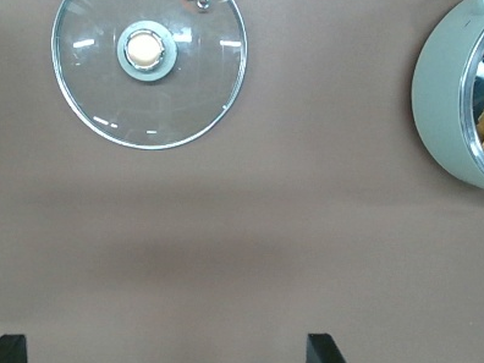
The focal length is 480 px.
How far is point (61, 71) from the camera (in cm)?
58.6
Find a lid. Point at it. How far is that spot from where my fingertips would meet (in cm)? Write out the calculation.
Where the fingertips would meet: at (168, 344), depth ≈ 16.4 cm
Lid: at (149, 32), depth ≈ 53.9 cm
Forward = object depth − fingertip depth = 53.9 − 16.4 = 37.5 cm
Right of the fingertips ≈ -4.5 cm
Down from the fingertips ≈ -21.4 cm
Distance = √(forward² + right² + down²) = √(37.5² + (-4.5)² + (-21.4)²) = 43.4 cm
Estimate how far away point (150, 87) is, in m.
0.591
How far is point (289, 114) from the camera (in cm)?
59.6
